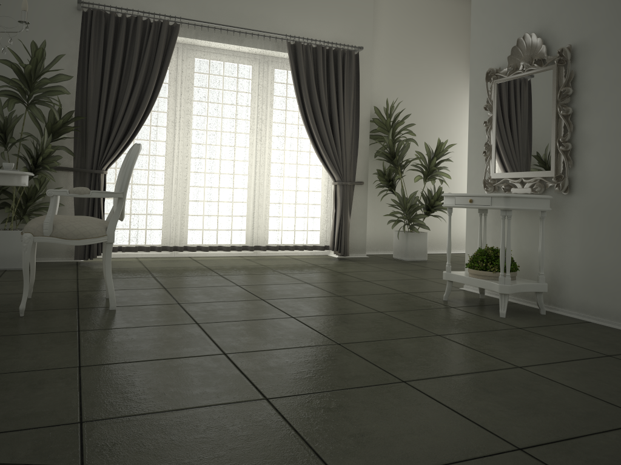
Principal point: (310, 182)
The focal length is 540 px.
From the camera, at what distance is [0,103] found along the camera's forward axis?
455 cm

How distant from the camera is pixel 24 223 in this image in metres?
5.11

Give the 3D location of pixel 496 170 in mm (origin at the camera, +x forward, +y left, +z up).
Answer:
(4193, -1460, 90)

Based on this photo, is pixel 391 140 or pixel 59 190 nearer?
pixel 59 190

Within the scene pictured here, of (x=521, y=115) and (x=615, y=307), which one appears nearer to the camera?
(x=615, y=307)

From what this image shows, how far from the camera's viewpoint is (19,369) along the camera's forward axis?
2155 millimetres

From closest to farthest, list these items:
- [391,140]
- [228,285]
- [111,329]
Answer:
[111,329]
[228,285]
[391,140]

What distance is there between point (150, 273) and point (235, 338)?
236 cm

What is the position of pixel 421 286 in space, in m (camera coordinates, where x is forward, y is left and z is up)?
(4.63, -0.96, -0.91)

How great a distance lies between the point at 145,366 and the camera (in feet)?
7.37

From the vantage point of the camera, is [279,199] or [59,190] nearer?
[59,190]

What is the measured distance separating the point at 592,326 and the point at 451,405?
1848 mm

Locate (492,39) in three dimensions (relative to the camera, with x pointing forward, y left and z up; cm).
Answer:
(439, -150, 117)

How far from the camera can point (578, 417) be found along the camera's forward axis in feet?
6.09

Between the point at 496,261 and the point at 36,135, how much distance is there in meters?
4.53

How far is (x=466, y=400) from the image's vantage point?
1.98 metres

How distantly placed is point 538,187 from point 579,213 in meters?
0.34

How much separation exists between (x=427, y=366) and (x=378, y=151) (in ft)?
14.5

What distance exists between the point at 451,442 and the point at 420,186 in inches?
243

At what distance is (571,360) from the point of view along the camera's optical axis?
8.34ft

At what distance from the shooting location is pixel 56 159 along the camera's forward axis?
16.3ft

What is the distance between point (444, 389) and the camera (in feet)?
6.85

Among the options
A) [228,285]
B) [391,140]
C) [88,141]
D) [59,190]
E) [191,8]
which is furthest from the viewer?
[391,140]
